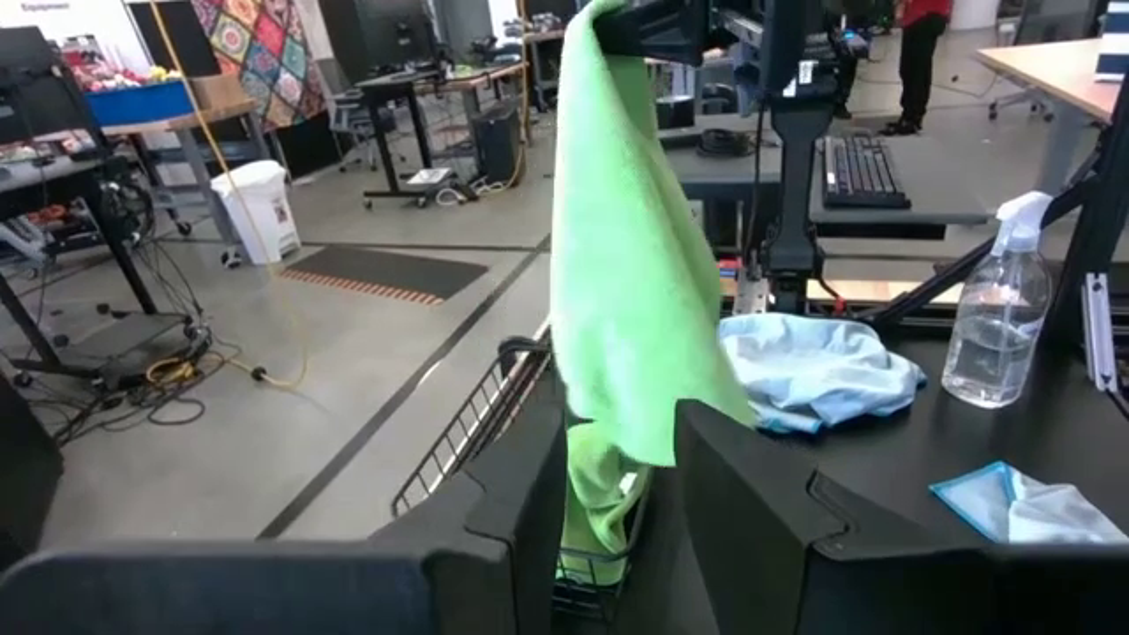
How far from the camera would you say the pale blue towel at 821,376 is?
=> 72.5 cm
How distant is the pale blue towel at 821,376 from the bottle at 1006,298?
=> 21.5 cm
Please tell me the depth of the bottle at 1006,298 as seen from the camera.
=> 63.6 cm
Give the true size of the bottle at 1006,298 along its longest axis.
=> 25.9 cm
